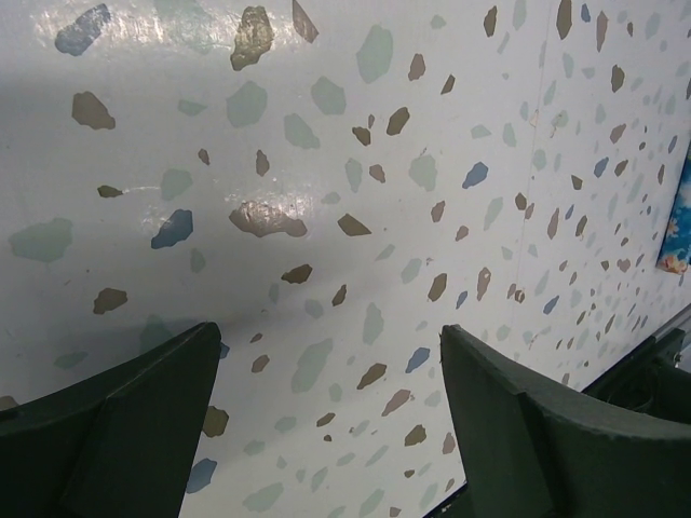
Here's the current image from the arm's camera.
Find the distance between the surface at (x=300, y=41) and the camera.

14 centimeters

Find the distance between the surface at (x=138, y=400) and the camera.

9 centimeters

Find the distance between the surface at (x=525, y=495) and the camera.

8 centimeters

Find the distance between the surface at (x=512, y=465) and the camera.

8 centimeters

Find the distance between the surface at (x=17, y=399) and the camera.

12 centimeters

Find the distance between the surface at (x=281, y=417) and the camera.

19 centimeters

